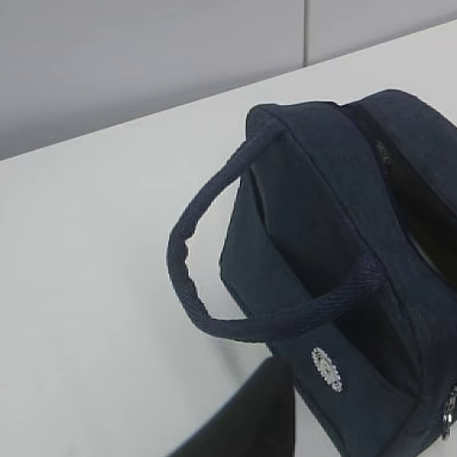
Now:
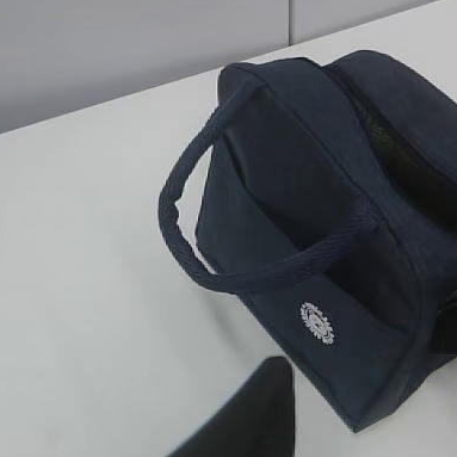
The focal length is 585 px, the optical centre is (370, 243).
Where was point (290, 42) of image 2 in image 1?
[305, 62]
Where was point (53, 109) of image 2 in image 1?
[72, 128]
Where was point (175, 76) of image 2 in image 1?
[192, 96]
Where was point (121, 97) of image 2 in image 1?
[139, 117]
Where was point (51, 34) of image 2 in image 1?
[72, 56]
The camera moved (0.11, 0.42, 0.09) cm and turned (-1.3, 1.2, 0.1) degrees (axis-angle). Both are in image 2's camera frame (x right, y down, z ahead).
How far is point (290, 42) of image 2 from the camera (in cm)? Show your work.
In image 1: (305, 62)
Lens distortion: small
With the camera's turn undone = (305, 62) rotated by (1.3, -1.2, -0.1) degrees = (292, 47)
Parallax in y = 47 - 42 = 5 px, too small to triangulate
Depth ≈ 68.9 cm
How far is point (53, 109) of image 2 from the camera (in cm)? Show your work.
In image 1: (72, 128)
Lens distortion: small
With the camera's turn undone = (72, 128) rotated by (1.3, -1.2, -0.1) degrees = (55, 113)
Parallax in y = 113 - 109 = 4 px, too small to triangulate
Depth ≈ 58.3 cm
